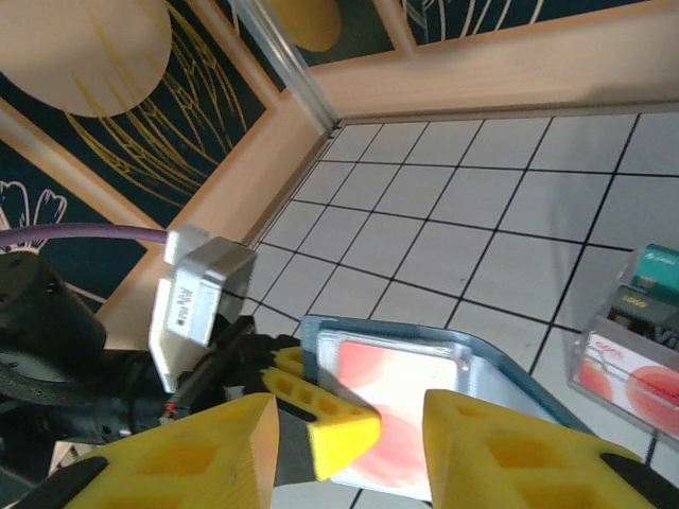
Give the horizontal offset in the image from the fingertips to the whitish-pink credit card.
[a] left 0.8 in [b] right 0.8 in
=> b
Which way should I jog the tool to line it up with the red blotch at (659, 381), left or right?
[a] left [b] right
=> b
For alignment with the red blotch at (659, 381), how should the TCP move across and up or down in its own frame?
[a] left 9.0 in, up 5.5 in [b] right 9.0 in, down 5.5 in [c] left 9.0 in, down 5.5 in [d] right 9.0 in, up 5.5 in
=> b
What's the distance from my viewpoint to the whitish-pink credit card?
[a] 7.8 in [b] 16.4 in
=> a
